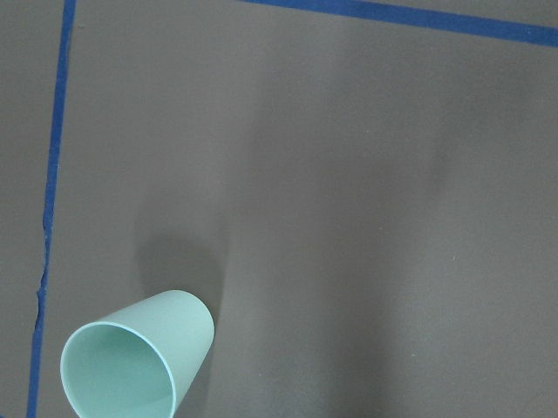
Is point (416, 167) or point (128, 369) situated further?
point (128, 369)

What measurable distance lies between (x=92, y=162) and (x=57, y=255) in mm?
86

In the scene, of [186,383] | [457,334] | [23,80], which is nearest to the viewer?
[186,383]

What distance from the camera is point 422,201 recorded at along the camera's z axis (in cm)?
25.9

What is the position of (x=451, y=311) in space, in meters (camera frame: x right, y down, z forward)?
(0.113, 0.068, 0.264)

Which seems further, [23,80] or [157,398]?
[23,80]

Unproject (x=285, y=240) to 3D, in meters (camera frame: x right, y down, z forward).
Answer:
(0.004, 0.023, 0.284)

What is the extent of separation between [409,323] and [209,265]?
0.147m

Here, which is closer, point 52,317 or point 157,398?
point 157,398

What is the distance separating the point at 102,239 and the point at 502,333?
296 mm

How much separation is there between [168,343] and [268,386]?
0.104m

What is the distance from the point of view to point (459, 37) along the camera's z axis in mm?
240

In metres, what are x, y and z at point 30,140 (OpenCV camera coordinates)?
(-0.199, -0.054, 0.321)

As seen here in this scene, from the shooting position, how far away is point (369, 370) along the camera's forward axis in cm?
28.3

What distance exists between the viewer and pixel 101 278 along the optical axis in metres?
0.324

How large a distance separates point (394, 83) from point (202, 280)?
193 mm

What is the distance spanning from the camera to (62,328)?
341 mm

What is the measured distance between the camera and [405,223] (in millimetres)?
263

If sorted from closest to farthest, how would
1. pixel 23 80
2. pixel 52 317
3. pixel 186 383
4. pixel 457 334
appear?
pixel 186 383 → pixel 457 334 → pixel 23 80 → pixel 52 317

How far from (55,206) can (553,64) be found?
0.361 m

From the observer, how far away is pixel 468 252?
0.256m

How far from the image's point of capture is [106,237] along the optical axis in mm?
317

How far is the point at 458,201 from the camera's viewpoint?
0.254 metres
